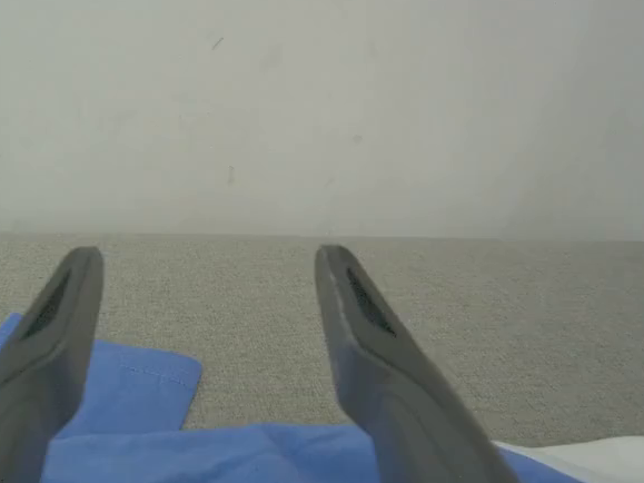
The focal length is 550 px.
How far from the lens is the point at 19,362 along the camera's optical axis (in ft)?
0.242

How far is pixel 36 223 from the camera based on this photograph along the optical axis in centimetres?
50.4

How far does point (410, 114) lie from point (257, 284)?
289mm

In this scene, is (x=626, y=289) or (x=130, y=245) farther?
(x=626, y=289)

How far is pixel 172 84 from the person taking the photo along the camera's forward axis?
0.473m

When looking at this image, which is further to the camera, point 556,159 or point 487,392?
point 556,159

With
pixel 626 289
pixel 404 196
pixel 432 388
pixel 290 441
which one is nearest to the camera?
pixel 432 388

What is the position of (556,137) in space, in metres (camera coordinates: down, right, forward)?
(-0.115, 0.253, 0.642)

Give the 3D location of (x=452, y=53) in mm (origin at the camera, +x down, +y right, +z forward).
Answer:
(-181, 124, 544)

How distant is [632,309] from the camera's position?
0.432m

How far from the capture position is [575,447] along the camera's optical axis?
26.1 cm

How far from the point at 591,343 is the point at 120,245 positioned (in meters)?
0.311

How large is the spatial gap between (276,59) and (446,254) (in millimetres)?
224

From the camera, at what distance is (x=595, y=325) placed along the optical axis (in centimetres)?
39.6

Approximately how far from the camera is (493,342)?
0.352 m

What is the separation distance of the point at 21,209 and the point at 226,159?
0.204 metres

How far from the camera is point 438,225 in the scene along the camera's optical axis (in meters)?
0.660

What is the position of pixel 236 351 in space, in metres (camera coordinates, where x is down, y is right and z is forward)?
(0.058, -0.045, 0.293)

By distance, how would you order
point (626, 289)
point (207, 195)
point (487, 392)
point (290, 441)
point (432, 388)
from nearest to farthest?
point (432, 388)
point (290, 441)
point (487, 392)
point (626, 289)
point (207, 195)

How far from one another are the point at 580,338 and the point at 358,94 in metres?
0.284

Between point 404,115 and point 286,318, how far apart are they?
1.015ft

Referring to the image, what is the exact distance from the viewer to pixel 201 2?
442mm
